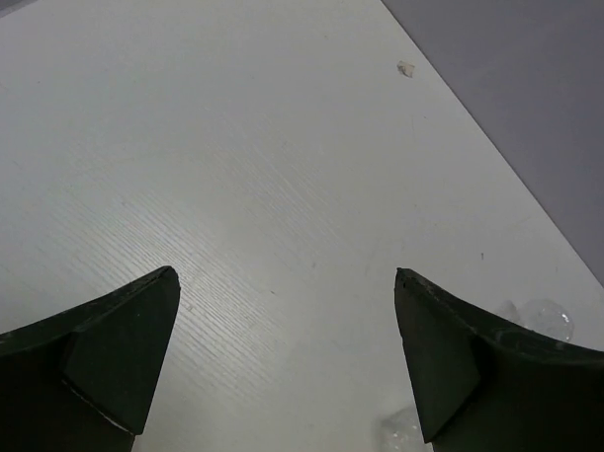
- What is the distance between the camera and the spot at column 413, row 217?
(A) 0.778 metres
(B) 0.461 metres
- (B)
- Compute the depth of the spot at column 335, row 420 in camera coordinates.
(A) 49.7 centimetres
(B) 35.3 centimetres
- (B)
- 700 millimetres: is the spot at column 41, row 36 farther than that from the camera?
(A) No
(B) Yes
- (A)
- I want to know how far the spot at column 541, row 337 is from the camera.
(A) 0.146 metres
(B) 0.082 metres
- (B)
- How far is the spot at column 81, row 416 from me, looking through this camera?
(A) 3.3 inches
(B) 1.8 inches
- (A)
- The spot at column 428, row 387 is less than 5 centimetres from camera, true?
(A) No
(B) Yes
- (A)
